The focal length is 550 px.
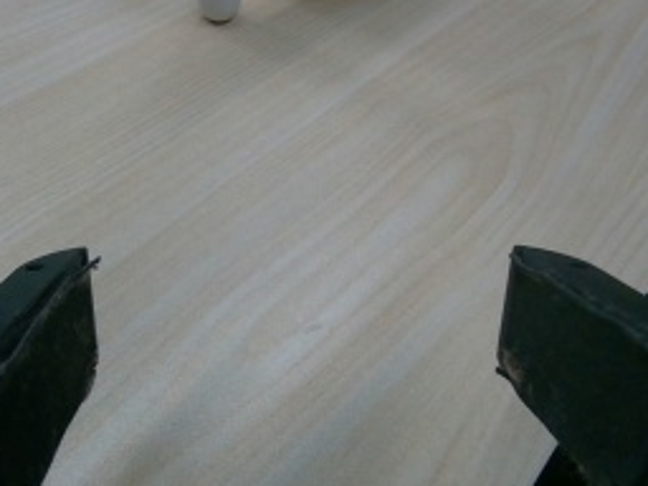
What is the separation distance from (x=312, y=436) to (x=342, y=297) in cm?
3.8

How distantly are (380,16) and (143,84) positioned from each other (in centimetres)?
10.6

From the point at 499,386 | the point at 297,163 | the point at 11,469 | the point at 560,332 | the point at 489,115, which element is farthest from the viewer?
the point at 489,115

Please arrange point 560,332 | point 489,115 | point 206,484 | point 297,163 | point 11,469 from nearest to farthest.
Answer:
point 11,469, point 560,332, point 206,484, point 297,163, point 489,115

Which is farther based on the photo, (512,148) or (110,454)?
(512,148)

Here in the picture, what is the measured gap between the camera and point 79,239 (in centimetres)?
14.8

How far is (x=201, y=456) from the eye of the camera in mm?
118

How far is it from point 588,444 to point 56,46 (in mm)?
209

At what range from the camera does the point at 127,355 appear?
0.426 ft

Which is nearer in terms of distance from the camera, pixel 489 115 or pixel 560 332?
pixel 560 332

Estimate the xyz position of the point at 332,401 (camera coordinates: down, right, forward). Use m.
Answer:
(0.037, 0.002, 0.131)

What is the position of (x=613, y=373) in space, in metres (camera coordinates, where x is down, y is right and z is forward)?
(0.017, 0.037, 0.076)

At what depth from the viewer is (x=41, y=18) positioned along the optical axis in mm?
209

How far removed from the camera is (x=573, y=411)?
0.276 ft

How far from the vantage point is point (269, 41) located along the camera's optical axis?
216mm

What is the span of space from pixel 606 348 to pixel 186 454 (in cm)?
8.5

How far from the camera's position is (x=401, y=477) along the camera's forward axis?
0.402 feet

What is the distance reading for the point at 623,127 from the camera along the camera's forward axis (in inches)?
8.17

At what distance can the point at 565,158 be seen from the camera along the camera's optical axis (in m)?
0.194

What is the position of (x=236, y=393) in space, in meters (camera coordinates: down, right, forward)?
(0.036, -0.021, 0.128)

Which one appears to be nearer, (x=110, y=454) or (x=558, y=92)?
(x=110, y=454)

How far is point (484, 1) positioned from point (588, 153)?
97 mm
